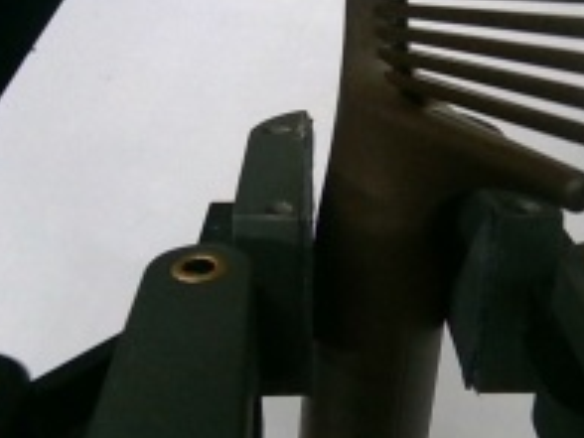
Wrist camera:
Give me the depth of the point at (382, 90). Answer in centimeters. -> Somewhere near 8 centimeters.
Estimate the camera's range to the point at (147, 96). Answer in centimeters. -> Around 33 centimeters.
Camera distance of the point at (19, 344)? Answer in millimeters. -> 304 millimeters.
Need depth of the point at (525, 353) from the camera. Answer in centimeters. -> Around 8 centimeters.
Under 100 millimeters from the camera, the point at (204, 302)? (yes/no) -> yes
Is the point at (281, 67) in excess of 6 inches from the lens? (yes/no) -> yes
